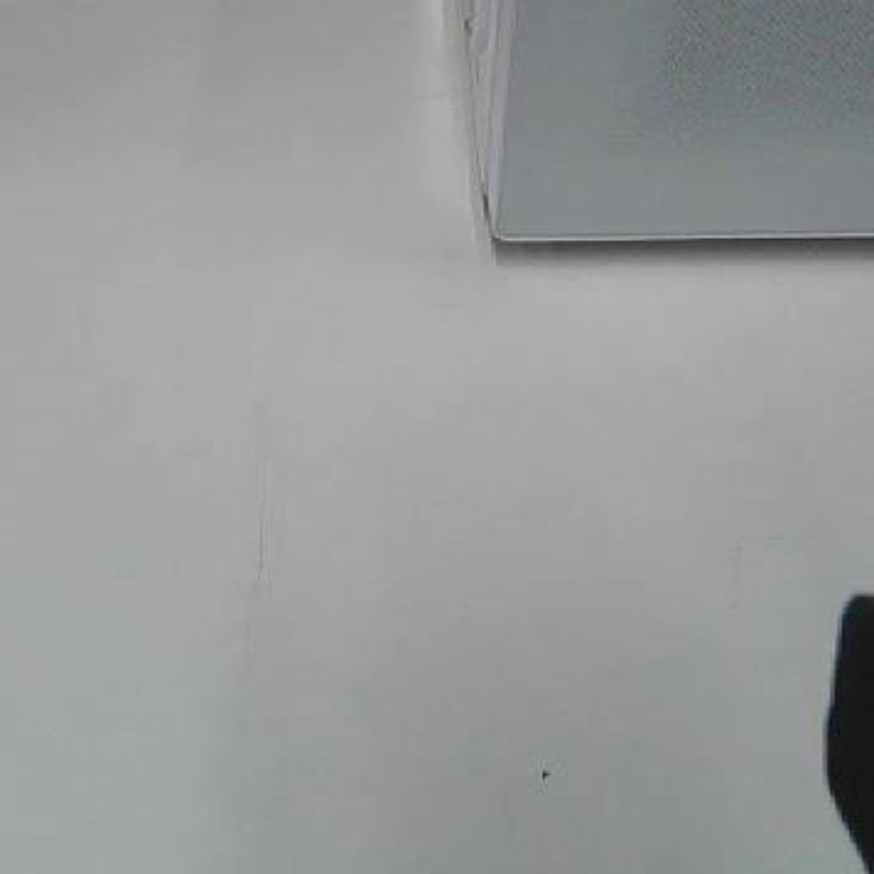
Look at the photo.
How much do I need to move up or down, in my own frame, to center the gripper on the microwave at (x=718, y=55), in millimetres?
35 millimetres up

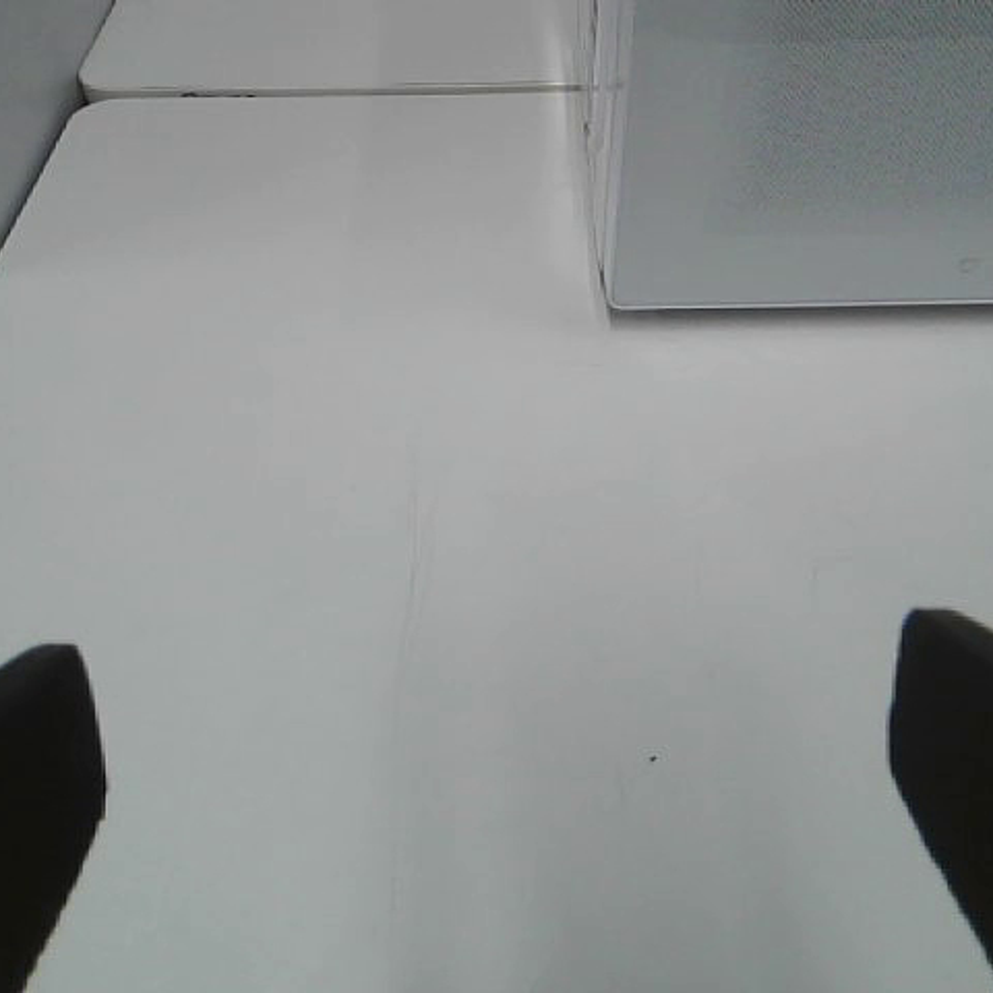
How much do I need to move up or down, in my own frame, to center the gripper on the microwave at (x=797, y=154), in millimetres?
36 millimetres up

